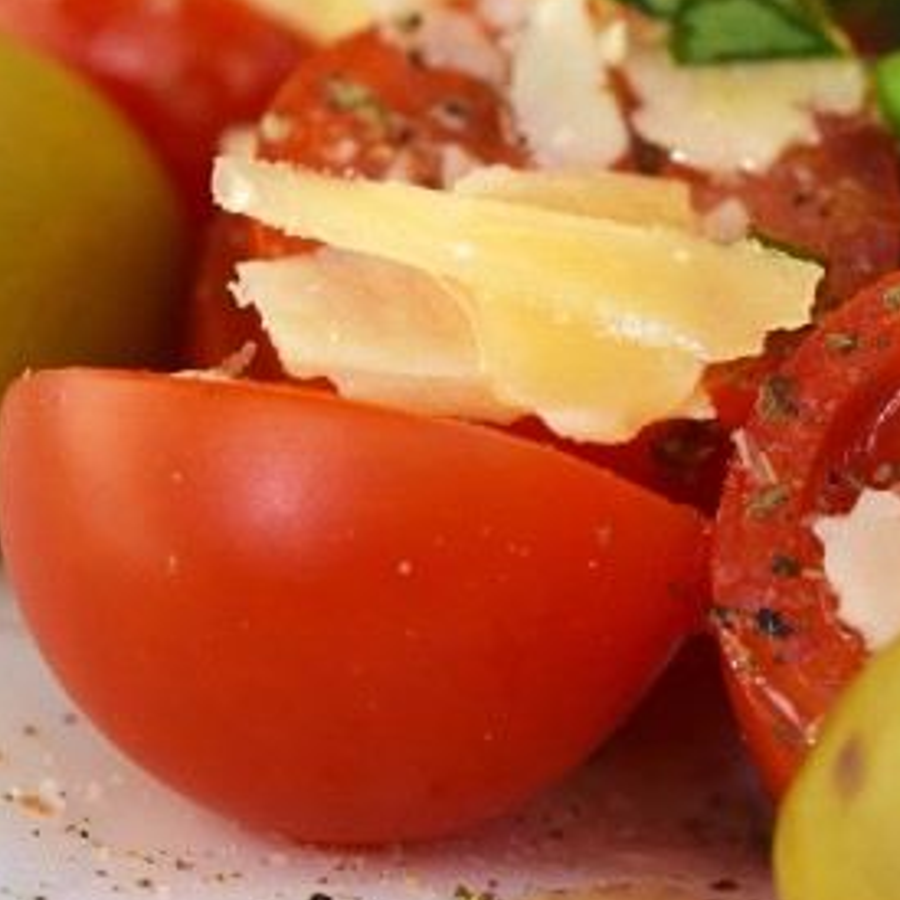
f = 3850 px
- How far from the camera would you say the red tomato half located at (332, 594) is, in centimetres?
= 16.4
